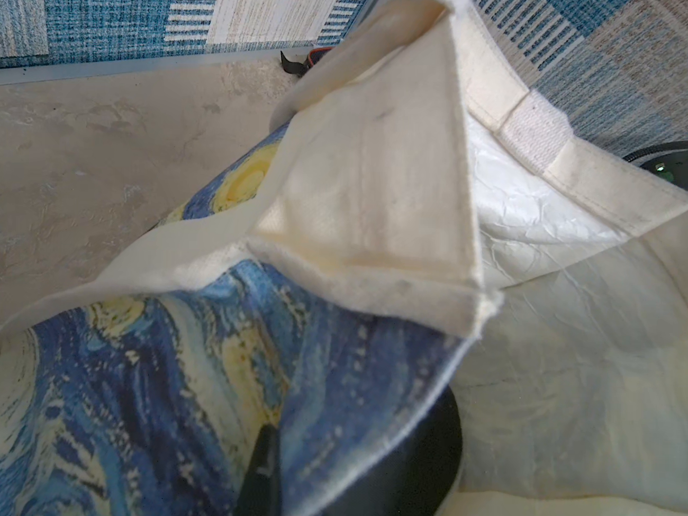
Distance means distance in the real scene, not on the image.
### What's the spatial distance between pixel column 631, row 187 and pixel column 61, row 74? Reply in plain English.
They're about 19.2 inches apart.

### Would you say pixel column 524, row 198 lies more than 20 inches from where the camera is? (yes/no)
no

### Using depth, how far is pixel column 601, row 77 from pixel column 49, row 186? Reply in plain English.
roughly 28.2 inches

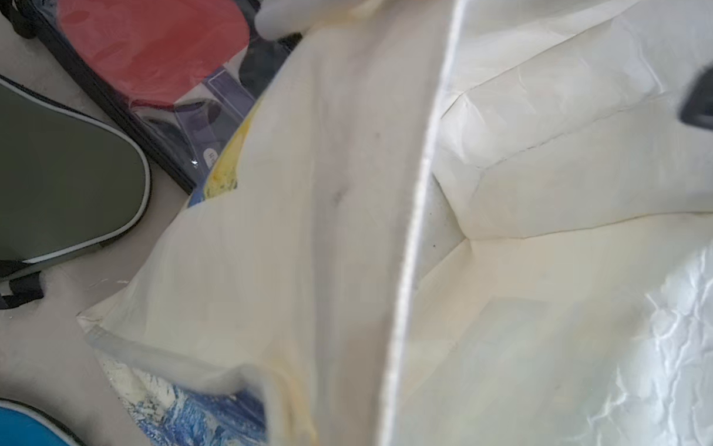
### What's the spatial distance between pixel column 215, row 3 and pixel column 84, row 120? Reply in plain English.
They're about 6.3 inches apart.

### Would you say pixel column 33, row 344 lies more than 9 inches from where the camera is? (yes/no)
yes

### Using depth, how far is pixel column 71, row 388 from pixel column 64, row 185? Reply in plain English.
roughly 5.9 inches

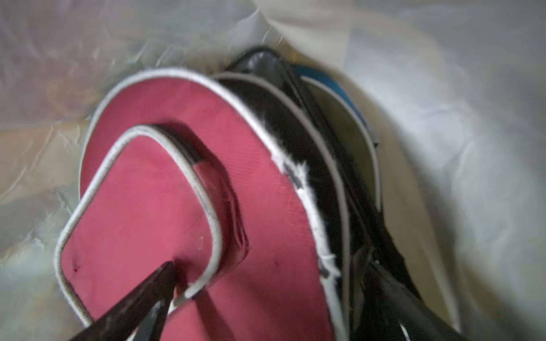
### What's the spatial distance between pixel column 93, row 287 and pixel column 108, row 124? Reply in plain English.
They're about 4.0 inches apart.

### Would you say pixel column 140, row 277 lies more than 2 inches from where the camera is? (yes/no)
yes

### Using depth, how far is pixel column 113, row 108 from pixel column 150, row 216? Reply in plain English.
roughly 2.7 inches

